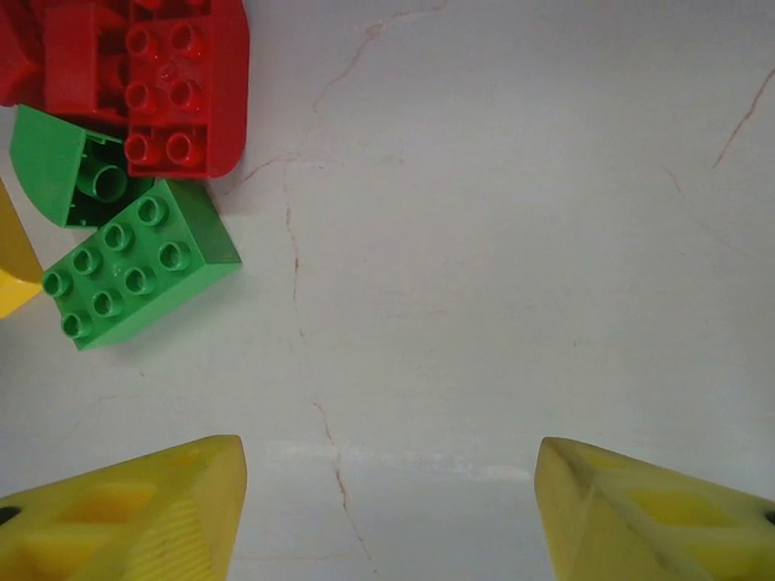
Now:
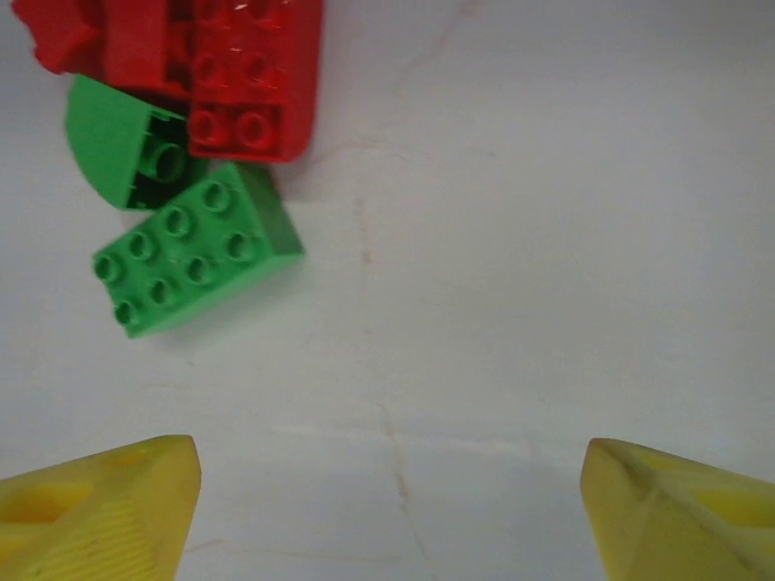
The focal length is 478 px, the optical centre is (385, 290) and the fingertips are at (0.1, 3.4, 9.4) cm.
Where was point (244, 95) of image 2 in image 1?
[173, 117]
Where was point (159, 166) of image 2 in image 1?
[98, 186]
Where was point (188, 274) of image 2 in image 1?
[127, 285]
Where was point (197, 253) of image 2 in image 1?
[136, 265]
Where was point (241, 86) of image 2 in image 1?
[170, 109]
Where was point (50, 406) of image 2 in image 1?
[9, 422]
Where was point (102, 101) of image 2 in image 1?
[43, 128]
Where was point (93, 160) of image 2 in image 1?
[37, 183]
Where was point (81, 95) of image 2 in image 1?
[24, 123]
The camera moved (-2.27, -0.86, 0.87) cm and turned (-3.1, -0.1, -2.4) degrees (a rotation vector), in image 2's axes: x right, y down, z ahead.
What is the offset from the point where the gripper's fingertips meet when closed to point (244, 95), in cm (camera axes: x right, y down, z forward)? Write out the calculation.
Match in image 1: (173, 117)
Lens distortion: small
Without the rotation = (173, 117) rotated by (3.1, 0.1, 2.4) degrees = (177, 78)
Disparity in x = 177 − 244 = -67 px
Pixels from centre = 177 − 385 = -208 px
Depth = (focal length × move right − pixels from centre × move ahead) / disparity = (478 × (-2.27) − (-208) × 0.87) / (-67) = (-1085.06 − (-180.96)) / (-67) = -904.1 / (-67) = 13.5 cm
Right of the camera = (x − centre x) × depth / focal length = (244 − 385) × 13.5 / 478 = -4.0 cm
Down from the camera = (y − centre y) × depth / focal length = (95 − 290) × 13.5 / 478 = -5.5 cm
From the fingertips = (right, down, depth) − fingertips = (-4.0, -5.5, 13.5) − (0.1, 3.4, 9.4) = (-4.1, -8.9, 4.1) cm
Between the fingers? no
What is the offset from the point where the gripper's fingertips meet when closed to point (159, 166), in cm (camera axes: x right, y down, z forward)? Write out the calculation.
Match in image 1: (98, 186)
Lens distortion: small
Without the rotation = (98, 186) rotated by (3.1, 0.1, 2.4) degrees = (100, 147)
Disparity in x = 100 − 159 = -59 px
Pixels from centre = 100 − 385 = -285 px
Depth = (focal length × move right − pixels from centre × move ahead) / disparity = (478 × (-2.27) − (-285) × 0.87) / (-59) = (-1085.06 − (-247.95)) / (-59) = -837.11 / (-59) = 14.2 cm
Right of the camera = (x − centre x) × depth / focal length = (159 − 385) × 14.2 / 478 = -6.7 cm
Down from the camera = (y − centre y) × depth / focal length = (166 − 290) × 14.2 / 478 = -3.7 cm
From the fingertips = (right, down, depth) − fingertips = (-6.7, -3.7, 14.2) − (0.1, 3.4, 9.4) = (-6.8, -7.1, 4.8) cm
Between the fingers? no
